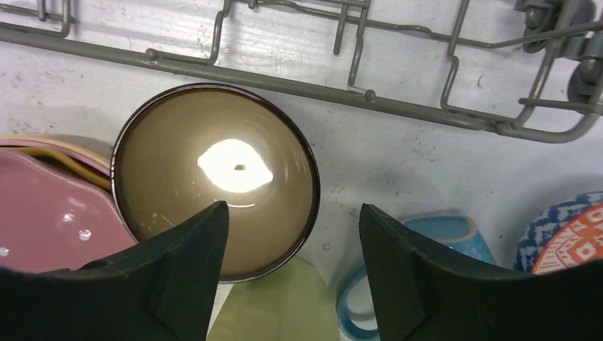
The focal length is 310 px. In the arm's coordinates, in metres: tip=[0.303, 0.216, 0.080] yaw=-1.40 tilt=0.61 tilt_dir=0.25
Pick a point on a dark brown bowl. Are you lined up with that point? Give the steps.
Dark brown bowl: pixel (212, 147)
Spot straight below the gripper: (295, 190)
Offset right in the picture ≈ -0.058 m
Offset up in the picture ≈ 0.017 m
Picture right, in the arm's axes = (cos(yaw), sin(yaw)) = (cos(-1.40), sin(-1.40)) = (0.170, -0.985)
Picture up, in the arm's axes = (-sin(yaw), cos(yaw)) = (0.985, 0.170)
Move = offset right × picture right + offset up × picture up = -0.058 × (0.170, -0.985) + 0.017 × (0.985, 0.170) = (0.007, 0.060) m
New position = tip + move = (0.303, 0.216) + (0.007, 0.060) = (0.310, 0.276) m
Distance to move = √(0.007² + 0.060²) = 0.060 m
Lined up (within 0.02 m)? 0.060 ≥ 0.02, so no
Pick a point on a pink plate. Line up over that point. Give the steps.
Pink plate: pixel (63, 230)
Spot straight below the gripper: (295, 190)
Offset right in the picture ≈ -0.140 m
Offset up in the picture ≈ -0.029 m
Picture right, in the arm's axes = (cos(yaw), sin(yaw)) = (cos(-1.40), sin(-1.40)) = (0.170, -0.985)
Picture up, in the arm's axes = (-sin(yaw), cos(yaw)) = (0.985, 0.170)
Move = offset right × picture right + offset up × picture up = -0.140 × (0.170, -0.985) + (-0.029) × (0.985, 0.170) = (-0.052, 0.133) m
New position = tip + move = (0.303, 0.216) + (-0.052, 0.133) = (0.251, 0.349) m
Distance to move = √((-0.052)² + 0.133²) = 0.143 m
Lined up to begin with (within 0.02 m)? 0.143 ≥ 0.02, so no
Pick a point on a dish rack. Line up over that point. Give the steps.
Dish rack: pixel (559, 19)
Spot straight below the gripper: (295, 190)
Offset right in the picture ≈ 0.121 m
Offset up in the picture ≈ 0.088 m
Picture right, in the arm's axes = (cos(yaw), sin(yaw)) = (cos(-1.40), sin(-1.40)) = (0.170, -0.985)
Picture up, in the arm's axes = (-sin(yaw), cos(yaw)) = (0.985, 0.170)
Move = offset right × picture right + offset up × picture up = 0.121 × (0.170, -0.985) + 0.088 × (0.985, 0.170) = (0.107, -0.104) m
New position = tip + move = (0.303, 0.216) + (0.107, -0.104) = (0.410, 0.112) m
Distance to move = √(0.107² + (-0.104)²) = 0.149 m
Lined up to begin with (within 0.02 m)? 0.149 ≥ 0.02, so no
